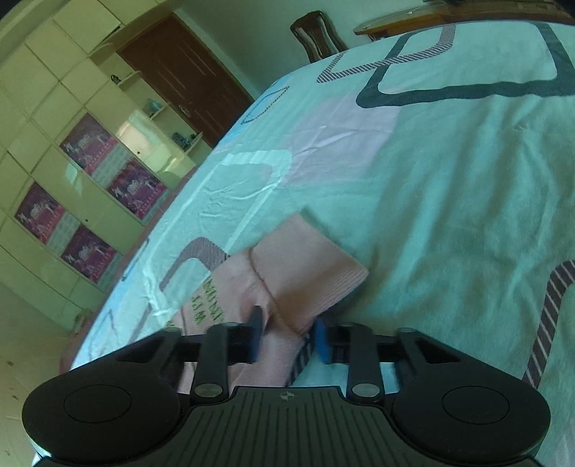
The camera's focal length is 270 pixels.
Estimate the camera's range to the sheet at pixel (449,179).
0.4 feet
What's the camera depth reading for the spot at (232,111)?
9.2 feet
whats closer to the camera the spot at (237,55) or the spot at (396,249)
The spot at (396,249)
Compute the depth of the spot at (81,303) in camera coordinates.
6.4 feet
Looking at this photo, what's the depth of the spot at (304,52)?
6.4 feet
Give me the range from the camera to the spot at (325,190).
0.6 feet
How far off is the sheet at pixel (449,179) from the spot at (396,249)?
0.2 feet
